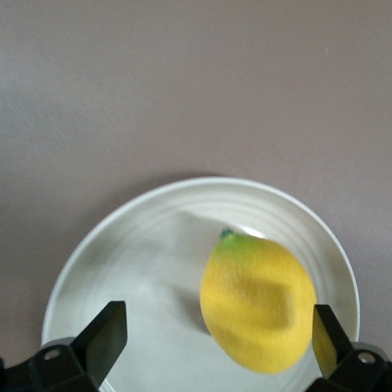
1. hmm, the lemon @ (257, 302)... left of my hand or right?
right
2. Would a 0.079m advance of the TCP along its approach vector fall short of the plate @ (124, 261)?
No.
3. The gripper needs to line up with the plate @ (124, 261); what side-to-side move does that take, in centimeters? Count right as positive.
-6.2
